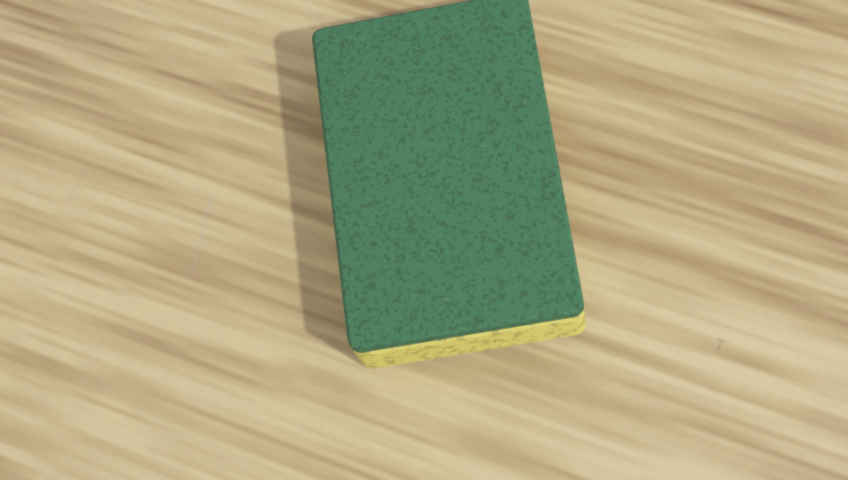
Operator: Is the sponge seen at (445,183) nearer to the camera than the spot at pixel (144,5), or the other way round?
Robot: the sponge seen at (445,183)
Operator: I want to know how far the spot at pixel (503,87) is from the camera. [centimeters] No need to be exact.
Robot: about 39 cm
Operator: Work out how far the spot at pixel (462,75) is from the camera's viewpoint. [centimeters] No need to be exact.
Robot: about 39 cm
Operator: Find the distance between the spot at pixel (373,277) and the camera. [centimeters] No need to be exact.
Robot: about 37 cm
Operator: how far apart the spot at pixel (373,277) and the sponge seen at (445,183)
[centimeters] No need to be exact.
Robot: about 3 cm
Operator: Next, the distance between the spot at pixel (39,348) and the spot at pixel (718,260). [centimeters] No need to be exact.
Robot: about 20 cm
